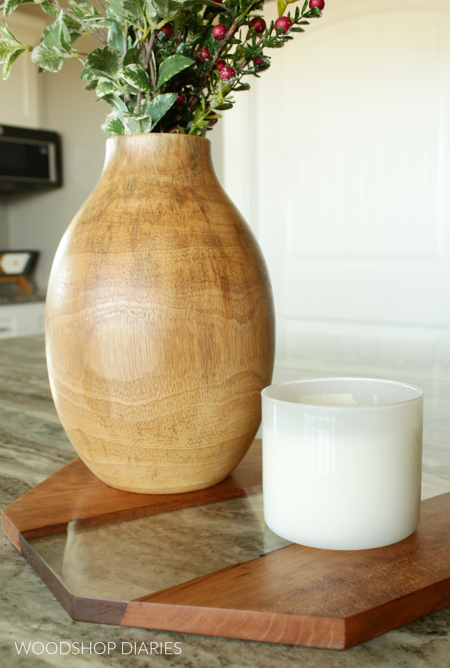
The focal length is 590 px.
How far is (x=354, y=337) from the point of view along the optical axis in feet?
8.21

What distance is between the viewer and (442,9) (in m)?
2.21

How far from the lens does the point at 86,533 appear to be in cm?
41

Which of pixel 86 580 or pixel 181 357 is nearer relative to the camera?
pixel 86 580

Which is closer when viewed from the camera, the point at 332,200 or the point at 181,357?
the point at 181,357

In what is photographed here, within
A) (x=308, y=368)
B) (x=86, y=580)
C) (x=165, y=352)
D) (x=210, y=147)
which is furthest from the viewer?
(x=308, y=368)

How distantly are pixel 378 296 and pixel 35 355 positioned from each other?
1684 millimetres

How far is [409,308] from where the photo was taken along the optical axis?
246 centimetres

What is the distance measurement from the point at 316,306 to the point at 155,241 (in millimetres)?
2396

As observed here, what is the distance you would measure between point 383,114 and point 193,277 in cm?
230

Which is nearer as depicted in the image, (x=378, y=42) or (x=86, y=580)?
(x=86, y=580)

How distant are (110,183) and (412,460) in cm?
30

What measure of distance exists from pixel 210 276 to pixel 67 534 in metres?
0.21

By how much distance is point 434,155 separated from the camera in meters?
2.32

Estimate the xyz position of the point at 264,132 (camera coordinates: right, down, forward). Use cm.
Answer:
(19, -98, 286)

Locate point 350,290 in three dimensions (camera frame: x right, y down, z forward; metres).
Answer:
(0.57, -0.20, 2.63)

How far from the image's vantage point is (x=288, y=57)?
2.73 metres

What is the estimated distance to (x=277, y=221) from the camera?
2861 millimetres

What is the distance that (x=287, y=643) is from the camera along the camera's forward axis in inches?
11.6

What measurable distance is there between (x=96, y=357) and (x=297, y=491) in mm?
171

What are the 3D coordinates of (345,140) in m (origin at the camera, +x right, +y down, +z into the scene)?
(0.53, -0.85, 2.56)

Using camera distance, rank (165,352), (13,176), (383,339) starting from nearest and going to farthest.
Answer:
(165,352) → (383,339) → (13,176)

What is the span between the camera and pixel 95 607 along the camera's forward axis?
1.03ft
